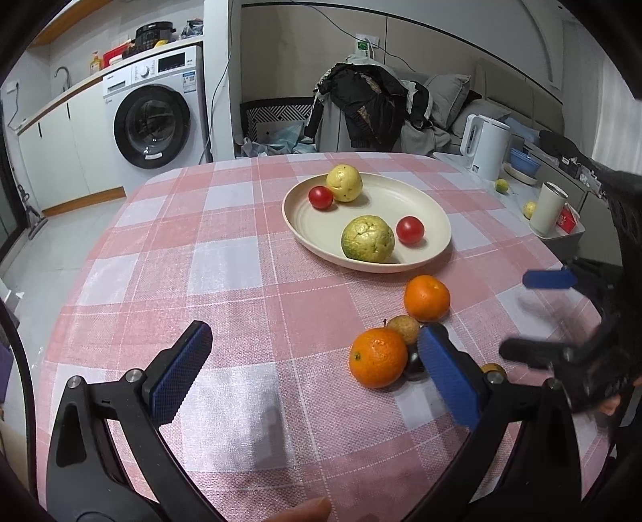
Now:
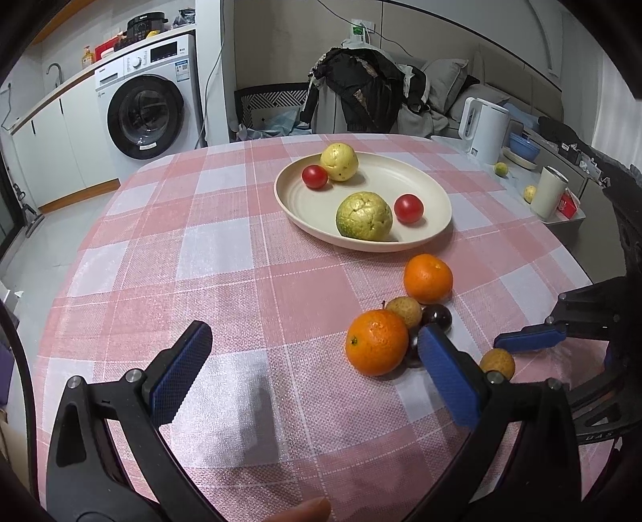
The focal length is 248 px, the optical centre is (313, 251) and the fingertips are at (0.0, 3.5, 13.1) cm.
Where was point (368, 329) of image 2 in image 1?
[371, 345]
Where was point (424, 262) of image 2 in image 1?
[424, 282]
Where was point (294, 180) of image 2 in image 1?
[301, 200]
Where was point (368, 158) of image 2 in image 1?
[371, 178]
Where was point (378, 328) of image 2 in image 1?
[380, 344]
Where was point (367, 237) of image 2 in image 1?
[370, 259]
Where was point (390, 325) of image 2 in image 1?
[390, 342]
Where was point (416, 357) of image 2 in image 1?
[415, 369]
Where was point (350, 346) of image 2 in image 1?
[354, 361]
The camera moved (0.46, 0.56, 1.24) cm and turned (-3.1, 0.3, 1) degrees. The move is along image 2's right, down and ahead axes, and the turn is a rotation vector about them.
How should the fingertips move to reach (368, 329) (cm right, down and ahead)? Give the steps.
Same point in image 1: (371, 345)
Lens distortion: small
With the camera's turn undone = (371, 345) rotated by (3.1, -0.3, -1) degrees = (370, 329)
Disparity in x = 370 - 368 = 2 px, too small to triangulate
Depth by eye ≈ 12.7 cm
Right of the camera ≈ 3.0 cm
Down from the camera ≈ 4.2 cm
Offset = (right, down, depth) - fingertips = (3.0, 4.2, 12.7) - (0.0, 3.5, 13.1) = (3.0, 0.7, -0.4) cm
Would closing now pinch that exact spot? maybe
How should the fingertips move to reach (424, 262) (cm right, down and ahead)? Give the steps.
Same point in image 1: (424, 282)
Lens distortion: small
With the camera's turn undone = (424, 282) rotated by (3.1, -0.3, -1) degrees = (422, 266)
Disparity in y = 266 - 262 = 4 px, too small to triangulate
Depth by eye ≈ 17.0 cm
Right of the camera ≈ 8.2 cm
Down from the camera ≈ 0.8 cm
Offset = (right, down, depth) - fingertips = (8.2, 0.8, 17.0) - (0.0, 3.5, 13.1) = (8.2, -2.7, 3.9) cm
Would closing now pinch that exact spot? no
